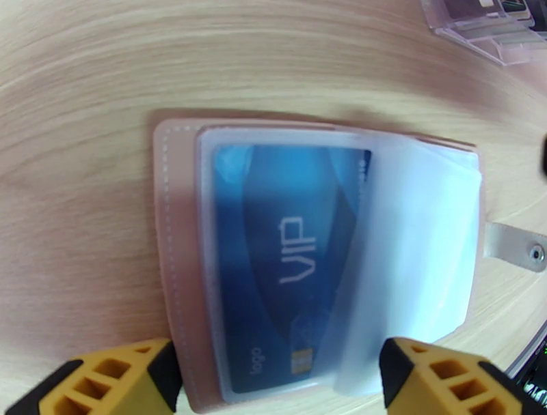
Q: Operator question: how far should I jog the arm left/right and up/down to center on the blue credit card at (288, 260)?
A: Right: 0.2 cm / up: 3.2 cm.
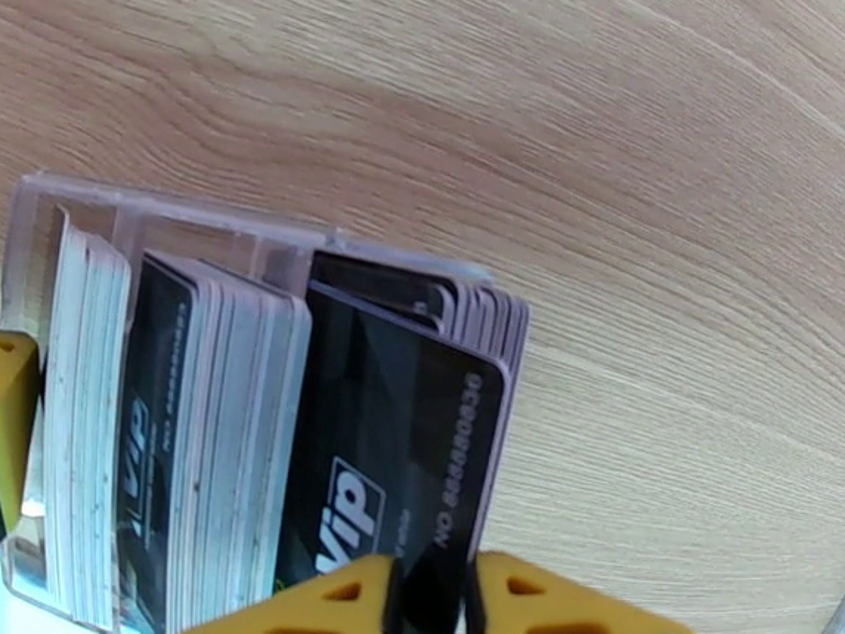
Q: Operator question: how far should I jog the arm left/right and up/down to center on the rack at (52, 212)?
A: Left: 10.6 cm / up: 3.0 cm.
